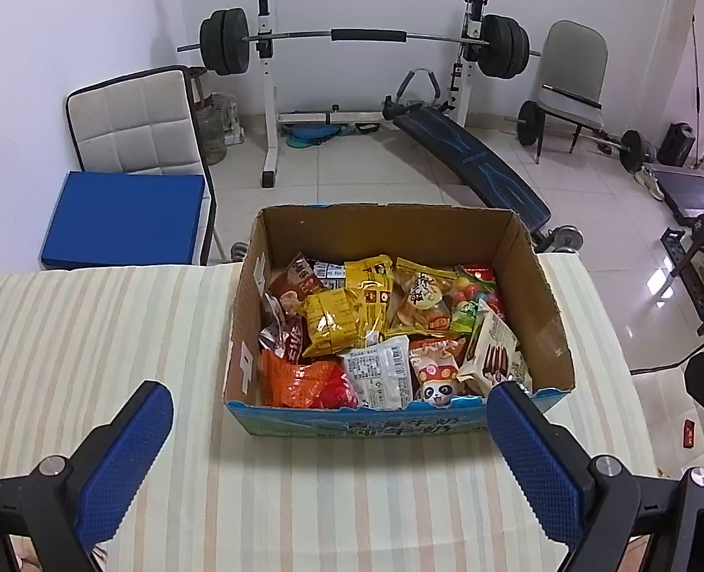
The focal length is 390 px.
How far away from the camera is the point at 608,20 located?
56.57 inches

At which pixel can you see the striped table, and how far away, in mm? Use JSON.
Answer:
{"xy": [73, 347], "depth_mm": 442}

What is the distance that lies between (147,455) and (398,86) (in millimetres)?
2123

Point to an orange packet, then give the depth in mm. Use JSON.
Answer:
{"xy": [294, 384], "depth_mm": 381}

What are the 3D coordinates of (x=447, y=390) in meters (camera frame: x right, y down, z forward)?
(0.101, 0.110, 0.387)

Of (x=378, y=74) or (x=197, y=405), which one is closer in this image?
(x=197, y=405)

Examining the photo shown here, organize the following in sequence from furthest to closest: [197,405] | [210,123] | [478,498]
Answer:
1. [210,123]
2. [197,405]
3. [478,498]

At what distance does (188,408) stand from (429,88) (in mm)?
1986

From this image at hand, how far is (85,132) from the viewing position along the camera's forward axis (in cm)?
84.5

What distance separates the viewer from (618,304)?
139.4 centimetres

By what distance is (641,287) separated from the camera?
4.773 feet

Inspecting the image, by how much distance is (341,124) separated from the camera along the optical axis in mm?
1979

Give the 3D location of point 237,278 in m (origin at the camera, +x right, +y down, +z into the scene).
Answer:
(-0.163, -0.010, 0.534)

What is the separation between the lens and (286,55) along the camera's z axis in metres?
1.700

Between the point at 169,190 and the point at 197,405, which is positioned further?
the point at 169,190

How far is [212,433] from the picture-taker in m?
0.395

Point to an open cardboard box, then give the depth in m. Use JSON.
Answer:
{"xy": [544, 309], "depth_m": 0.399}

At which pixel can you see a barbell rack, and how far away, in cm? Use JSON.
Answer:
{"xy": [362, 39], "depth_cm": 142.4}

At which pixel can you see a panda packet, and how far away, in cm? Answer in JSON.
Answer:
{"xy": [435, 388], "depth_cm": 39.4}

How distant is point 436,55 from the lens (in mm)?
1720

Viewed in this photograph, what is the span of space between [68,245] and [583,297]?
3.639 ft

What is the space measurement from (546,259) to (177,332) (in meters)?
0.565

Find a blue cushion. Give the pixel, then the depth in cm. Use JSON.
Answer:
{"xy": [124, 215], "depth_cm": 85.9}
